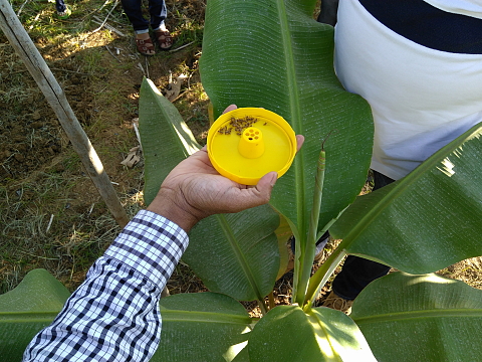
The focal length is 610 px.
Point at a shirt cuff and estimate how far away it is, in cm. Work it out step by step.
Location: (150, 246)
Opposite edges: (113, 242), (185, 249)
Apparent size = sqrt((185 - 113)**2 + (249 - 242)**2) = 72 px
Real size ~ 10.0 cm
Distance = focal length * real size / apparent size = 610 * 10.0 / 72 = 84.7 cm
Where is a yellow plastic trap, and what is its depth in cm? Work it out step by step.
Location: (251, 145)
Opposite edges: (208, 146), (295, 143)
Apparent size = sqrt((295 - 208)**2 + (146 - 143)**2) = 87 px
Real size ~ 12.1 cm
Distance = focal length * real size / apparent size = 610 * 12.1 / 87 = 84.8 cm
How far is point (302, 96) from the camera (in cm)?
100.1
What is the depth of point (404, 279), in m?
1.026
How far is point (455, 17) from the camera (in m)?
0.824
